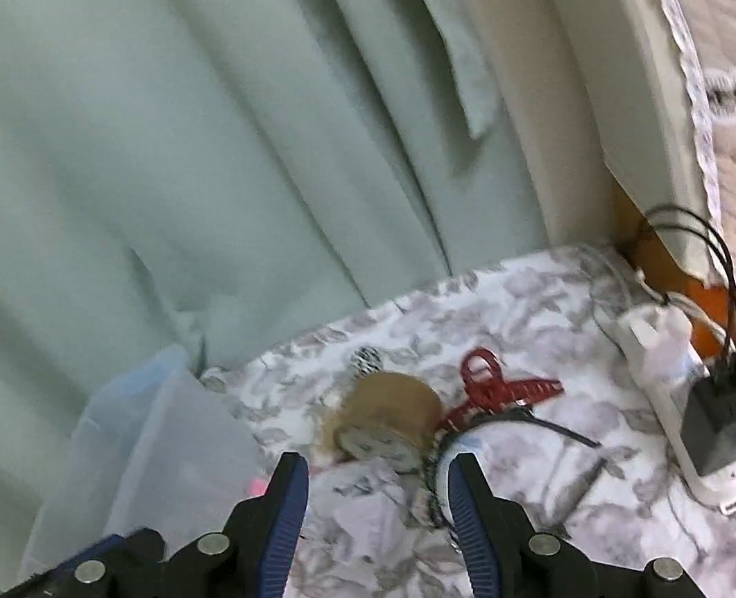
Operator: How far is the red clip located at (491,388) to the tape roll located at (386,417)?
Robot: approximately 3.7 inches
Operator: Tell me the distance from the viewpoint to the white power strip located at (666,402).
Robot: approximately 10.0 inches
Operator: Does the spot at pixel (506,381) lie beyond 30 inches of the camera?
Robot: no
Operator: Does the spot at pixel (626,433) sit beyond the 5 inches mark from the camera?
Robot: yes
